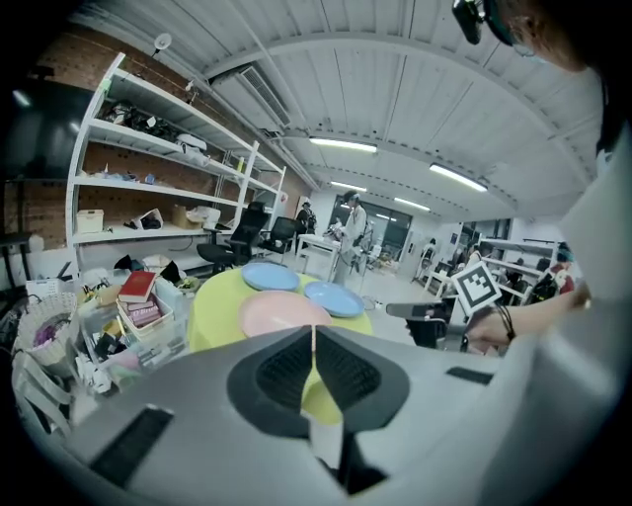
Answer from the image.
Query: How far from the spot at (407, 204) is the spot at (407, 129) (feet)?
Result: 10.7
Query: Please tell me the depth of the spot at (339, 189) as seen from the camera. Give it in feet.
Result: 15.6
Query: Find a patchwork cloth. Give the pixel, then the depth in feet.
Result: Not found
